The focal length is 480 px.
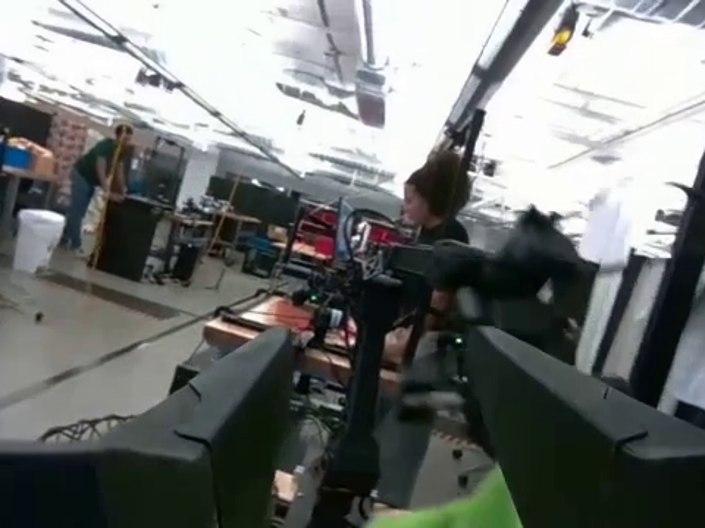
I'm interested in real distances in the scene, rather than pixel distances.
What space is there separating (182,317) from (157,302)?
0.48 metres

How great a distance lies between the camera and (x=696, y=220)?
24.64 inches

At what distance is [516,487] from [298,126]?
19.406ft

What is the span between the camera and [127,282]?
5428mm

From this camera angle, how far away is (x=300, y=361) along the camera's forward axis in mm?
1762

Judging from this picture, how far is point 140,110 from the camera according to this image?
18.516 feet

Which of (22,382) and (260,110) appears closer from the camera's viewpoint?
(22,382)

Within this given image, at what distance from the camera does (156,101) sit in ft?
18.55

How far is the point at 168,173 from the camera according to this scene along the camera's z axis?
5731 millimetres

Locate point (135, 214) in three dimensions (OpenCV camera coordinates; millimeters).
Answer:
(-2544, -577, 5529)

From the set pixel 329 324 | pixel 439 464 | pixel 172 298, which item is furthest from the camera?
pixel 172 298

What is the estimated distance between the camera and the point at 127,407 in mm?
2765

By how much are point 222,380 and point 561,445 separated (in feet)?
0.17

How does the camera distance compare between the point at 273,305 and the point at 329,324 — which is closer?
the point at 329,324

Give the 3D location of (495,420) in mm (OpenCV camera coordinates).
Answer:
(28, 31, 93)

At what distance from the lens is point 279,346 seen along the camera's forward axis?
0.09m

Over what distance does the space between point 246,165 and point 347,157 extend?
1251 millimetres

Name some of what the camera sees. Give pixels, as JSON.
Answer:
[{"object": "person", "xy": [438, 198]}]
